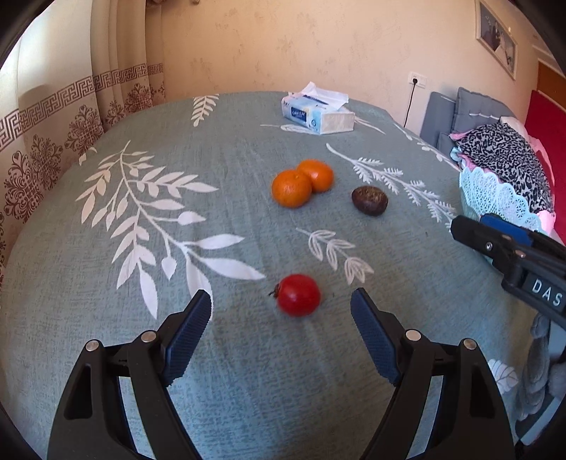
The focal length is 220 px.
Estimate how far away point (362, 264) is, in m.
0.175
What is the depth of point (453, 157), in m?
1.079
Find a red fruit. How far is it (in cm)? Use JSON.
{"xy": [297, 294], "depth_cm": 13.1}
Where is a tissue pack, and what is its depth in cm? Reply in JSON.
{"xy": [307, 110], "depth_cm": 34.6}
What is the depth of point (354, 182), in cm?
26.0
